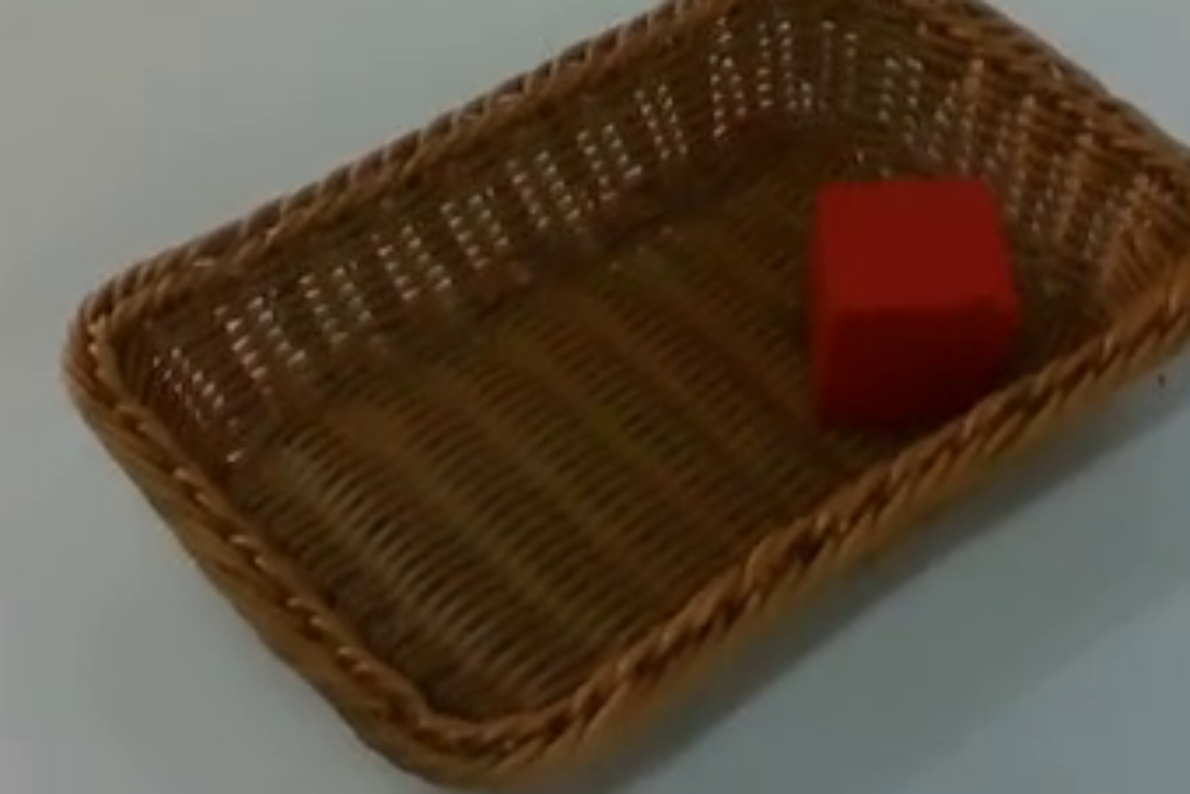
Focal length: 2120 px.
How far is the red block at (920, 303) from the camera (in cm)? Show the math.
True size ≈ 5.4 cm
Edges: (809, 308), (1016, 300)
Size in the image = √((1016 − 809)² + (308 − 300)²) = 207 px
Distance from the camera = focal length × true size / size in the image = 2120 × 5.4 / 207 = 55.3 cm
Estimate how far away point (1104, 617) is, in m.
0.581
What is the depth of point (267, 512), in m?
0.591
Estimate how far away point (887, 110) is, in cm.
66.6
